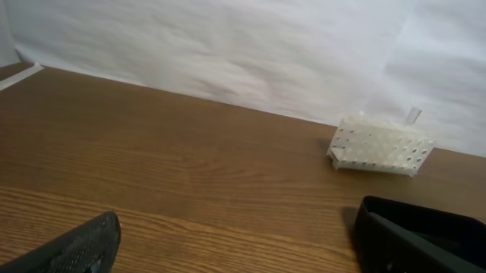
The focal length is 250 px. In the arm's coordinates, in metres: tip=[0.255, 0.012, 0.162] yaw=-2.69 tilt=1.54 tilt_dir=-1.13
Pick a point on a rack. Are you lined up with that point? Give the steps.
Rack: at (380, 145)
Going straight down, the gripper lands: below the image
Gap right in the image ≈ 0.268 m
Gap up in the image ≈ 0.337 m
Image right, in the arm's axes = (cos(yaw), sin(yaw)) = (cos(-2.69), sin(-2.69)) = (-0.900, -0.436)
Image up, in the arm's axes = (-sin(yaw), cos(yaw)) = (0.436, -0.900)
Move = gap right × image right + gap up × image up = 0.268 × (-0.900, -0.436) + 0.337 × (0.436, -0.900) = (-0.094, -0.420) m
Target = tip + move = (0.255, 0.012) + (-0.094, -0.420) = (0.161, -0.408) m
Distance to move = √((-0.094)² + (-0.420)²) = 0.430 m
Lined up (within 0.02 m)? 0.430 ≥ 0.02, so no
